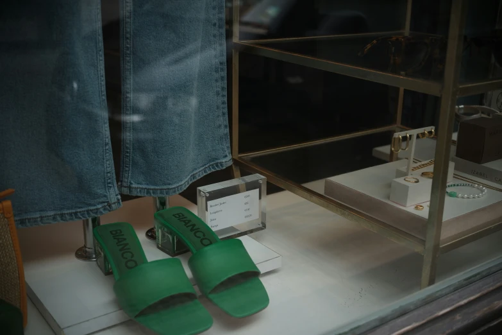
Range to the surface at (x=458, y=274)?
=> around 154.2 centimetres
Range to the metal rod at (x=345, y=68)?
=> around 154.0 centimetres
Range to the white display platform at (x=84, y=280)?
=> around 152.4 centimetres
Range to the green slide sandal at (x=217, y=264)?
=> around 146.8 centimetres
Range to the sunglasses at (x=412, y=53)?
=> around 151.1 centimetres
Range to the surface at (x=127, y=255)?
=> around 149.1 centimetres
